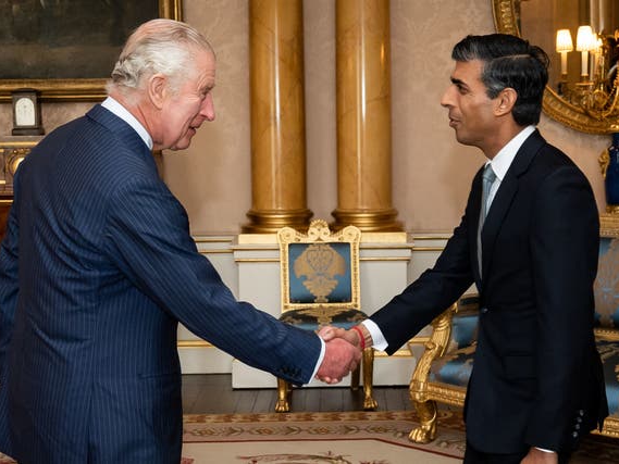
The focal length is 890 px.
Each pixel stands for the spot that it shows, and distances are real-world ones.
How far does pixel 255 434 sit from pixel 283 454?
402 mm

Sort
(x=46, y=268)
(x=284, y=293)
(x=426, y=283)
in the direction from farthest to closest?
(x=284, y=293)
(x=426, y=283)
(x=46, y=268)

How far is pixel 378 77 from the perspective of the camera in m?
6.15

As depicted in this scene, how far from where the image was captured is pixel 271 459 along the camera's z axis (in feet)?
15.2

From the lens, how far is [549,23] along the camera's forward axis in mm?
6335

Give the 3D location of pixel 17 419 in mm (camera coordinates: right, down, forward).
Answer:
(-710, 458, 2178)

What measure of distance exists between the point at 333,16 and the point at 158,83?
451 centimetres

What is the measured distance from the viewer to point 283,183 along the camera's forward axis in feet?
20.5

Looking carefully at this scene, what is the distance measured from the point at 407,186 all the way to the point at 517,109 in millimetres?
4263

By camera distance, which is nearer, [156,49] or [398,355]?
[156,49]

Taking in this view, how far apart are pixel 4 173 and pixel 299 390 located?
2.42m

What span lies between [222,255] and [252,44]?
5.06ft

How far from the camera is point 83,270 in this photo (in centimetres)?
202

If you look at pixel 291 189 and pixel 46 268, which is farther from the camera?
pixel 291 189

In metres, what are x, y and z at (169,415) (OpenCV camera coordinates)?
(-0.34, 0.44, 2.14)

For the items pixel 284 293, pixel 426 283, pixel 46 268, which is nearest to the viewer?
pixel 46 268

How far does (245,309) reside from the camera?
7.24 feet

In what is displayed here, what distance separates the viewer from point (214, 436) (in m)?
5.05

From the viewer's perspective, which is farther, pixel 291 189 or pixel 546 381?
pixel 291 189

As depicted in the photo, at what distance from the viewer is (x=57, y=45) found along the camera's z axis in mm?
6349

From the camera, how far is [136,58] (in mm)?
2133

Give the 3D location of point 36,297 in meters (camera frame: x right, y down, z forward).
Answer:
(-0.64, 0.15, 2.10)

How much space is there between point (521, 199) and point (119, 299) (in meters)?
1.03
